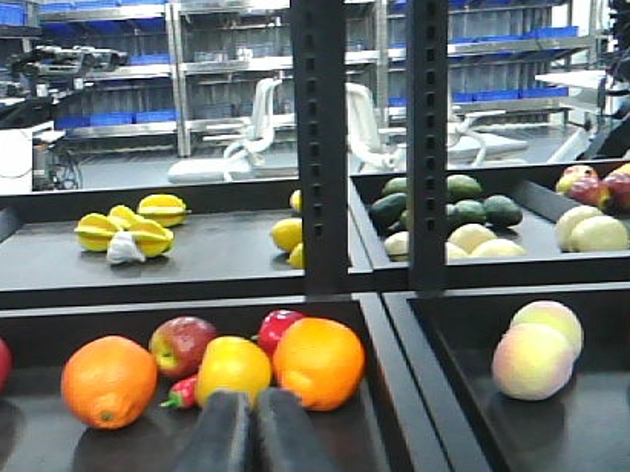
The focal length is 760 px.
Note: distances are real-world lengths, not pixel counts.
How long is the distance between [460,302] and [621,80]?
1.974 m

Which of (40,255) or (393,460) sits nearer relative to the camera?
(393,460)

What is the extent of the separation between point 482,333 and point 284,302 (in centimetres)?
23.4

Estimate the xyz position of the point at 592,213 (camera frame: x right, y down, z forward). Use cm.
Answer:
(42.3, -3.3, 121.0)

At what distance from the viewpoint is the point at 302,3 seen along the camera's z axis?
2.732ft

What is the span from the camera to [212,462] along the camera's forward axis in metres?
0.091

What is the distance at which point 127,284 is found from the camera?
99.9cm

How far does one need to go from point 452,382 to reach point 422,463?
0.725 ft

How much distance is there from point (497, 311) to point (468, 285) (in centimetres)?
10.3

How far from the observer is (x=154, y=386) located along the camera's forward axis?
29.85 inches

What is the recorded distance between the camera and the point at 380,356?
0.739m

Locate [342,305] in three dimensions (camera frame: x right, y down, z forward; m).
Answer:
(0.033, 0.083, 0.902)

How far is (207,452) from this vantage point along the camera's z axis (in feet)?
0.306

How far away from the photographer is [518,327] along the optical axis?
0.785 metres

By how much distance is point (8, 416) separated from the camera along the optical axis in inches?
31.02

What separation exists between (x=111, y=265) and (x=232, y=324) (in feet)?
1.612

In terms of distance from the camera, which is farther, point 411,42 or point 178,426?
point 411,42

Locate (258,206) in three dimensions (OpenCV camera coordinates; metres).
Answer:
(-0.125, -0.066, 1.678)

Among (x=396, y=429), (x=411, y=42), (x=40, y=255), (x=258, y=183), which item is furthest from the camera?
(x=258, y=183)

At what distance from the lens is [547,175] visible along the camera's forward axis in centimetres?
168.3

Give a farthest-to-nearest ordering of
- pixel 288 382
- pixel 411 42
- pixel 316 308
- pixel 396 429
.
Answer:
pixel 316 308 > pixel 411 42 > pixel 288 382 > pixel 396 429

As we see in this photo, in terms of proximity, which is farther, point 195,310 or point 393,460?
point 195,310

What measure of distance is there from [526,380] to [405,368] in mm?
129
